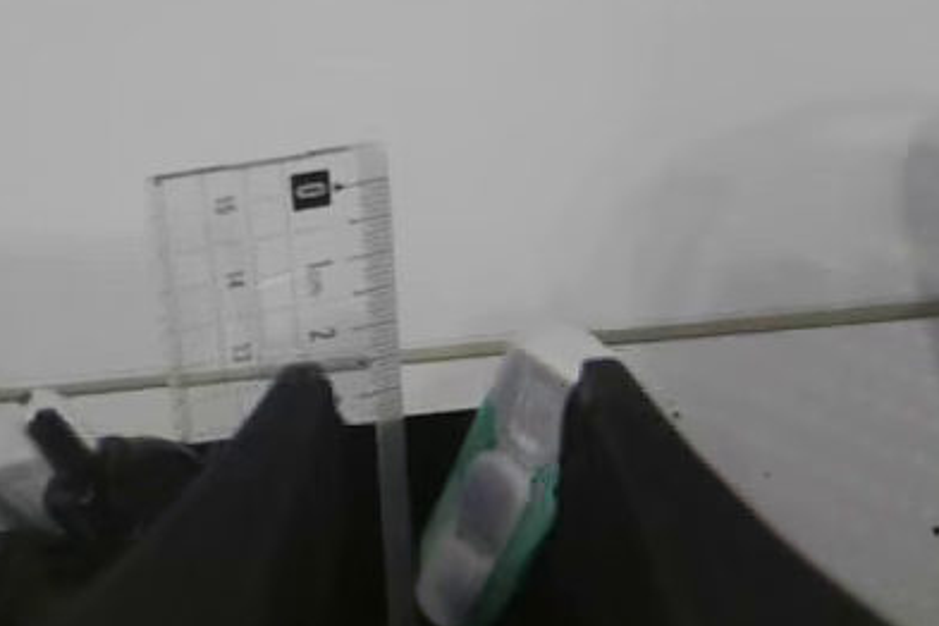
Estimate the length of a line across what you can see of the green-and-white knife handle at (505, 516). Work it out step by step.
Actual size ≈ 1.4 cm
Edge pixels: (444, 490), (543, 533)
Size in pixels = √((543 - 444)² + (533 - 490)²) = 108 px
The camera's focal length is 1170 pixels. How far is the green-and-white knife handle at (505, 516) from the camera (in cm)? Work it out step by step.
Depth = focal length · actual size / size in pixels = 1170 · 1.4 / 108 = 15.2 cm
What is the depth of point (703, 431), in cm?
26.5
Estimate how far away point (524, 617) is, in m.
0.170
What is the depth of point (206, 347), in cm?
14.5
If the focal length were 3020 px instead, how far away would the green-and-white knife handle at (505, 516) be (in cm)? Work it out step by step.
Depth = focal length · actual size / size in pixels = 3020 · 1.4 / 108 = 39.1 cm
